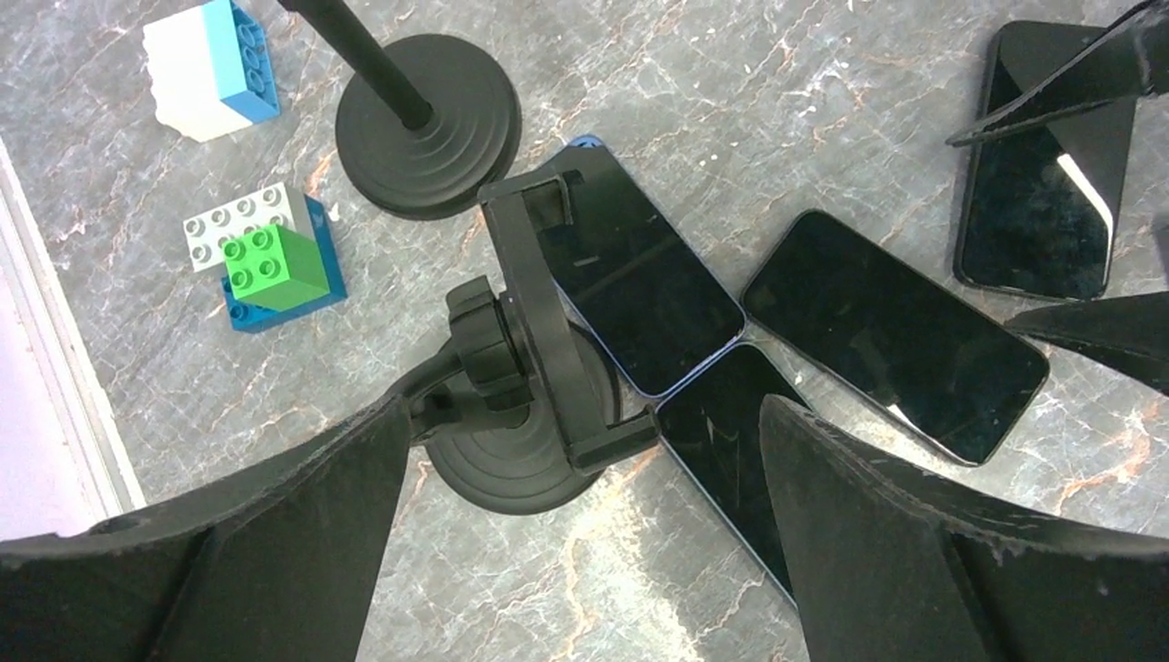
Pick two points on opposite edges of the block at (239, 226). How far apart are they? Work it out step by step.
Physical span: about 6.8 cm
Edge pixels: (188, 242), (306, 207)
Span in pixels = sqrt((306 - 188)^2 + (242 - 207)^2) = 123 px
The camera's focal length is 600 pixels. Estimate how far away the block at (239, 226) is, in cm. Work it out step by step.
Distance from the camera = focal length * physical span / span in pixels = 600 * 6.8 / 123 = 33.2 cm
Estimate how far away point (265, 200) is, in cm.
32.6
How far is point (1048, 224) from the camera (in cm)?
30.4
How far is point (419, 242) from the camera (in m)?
0.355
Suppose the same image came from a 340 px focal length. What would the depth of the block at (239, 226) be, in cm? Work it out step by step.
Distance from the camera = focal length * physical span / span in pixels = 340 * 6.8 / 123 = 18.8 cm
